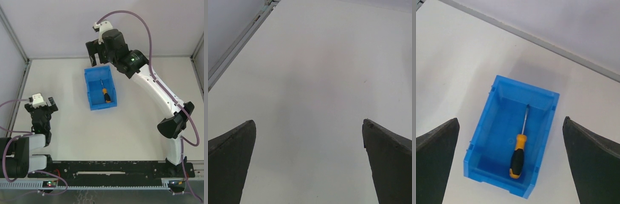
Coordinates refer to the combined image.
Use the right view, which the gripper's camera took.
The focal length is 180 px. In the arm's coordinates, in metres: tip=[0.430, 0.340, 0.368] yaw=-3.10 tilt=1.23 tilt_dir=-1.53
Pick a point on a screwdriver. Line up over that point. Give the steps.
Screwdriver: at (517, 155)
Spot straight below the gripper: (512, 152)
Offset right in the picture ≈ 0.013 m
Offset up in the picture ≈ -0.009 m
Picture right, in the arm's axes = (cos(yaw), sin(yaw)) = (cos(-3.10), sin(-3.10)) = (-0.999, -0.042)
Picture up, in the arm's axes = (-sin(yaw), cos(yaw)) = (0.042, -0.999)
Move = offset right * picture right + offset up * picture up = 0.013 * (-0.999, -0.042) + (-0.009) * (0.042, -0.999) = (-0.013, 0.008) m
Goal = tip + move = (0.430, 0.340) + (-0.013, 0.008) = (0.417, 0.348) m
Length of the move = sqrt((-0.013)^2 + 0.008^2) = 0.015 m
Already lined up (within 0.02 m)? 0.015 < 0.02, so yes
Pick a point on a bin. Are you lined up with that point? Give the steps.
Bin: at (479, 130)
Spot straight below the gripper: (512, 152)
Offset right in the picture ≈ -0.069 m
Offset up in the picture ≈ 0.040 m
Picture right, in the arm's axes = (cos(yaw), sin(yaw)) = (cos(-3.10), sin(-3.10)) = (-0.999, -0.042)
Picture up, in the arm's axes = (-sin(yaw), cos(yaw)) = (0.042, -0.999)
Move = offset right * picture right + offset up * picture up = -0.069 * (-0.999, -0.042) + 0.040 * (0.042, -0.999) = (0.071, -0.037) m
Goal = tip + move = (0.430, 0.340) + (0.071, -0.037) = (0.501, 0.303) m
Length of the move = sqrt(0.071^2 + (-0.037)^2) = 0.080 m
Lined up (within 0.02 m)? 0.080 >= 0.02, so no
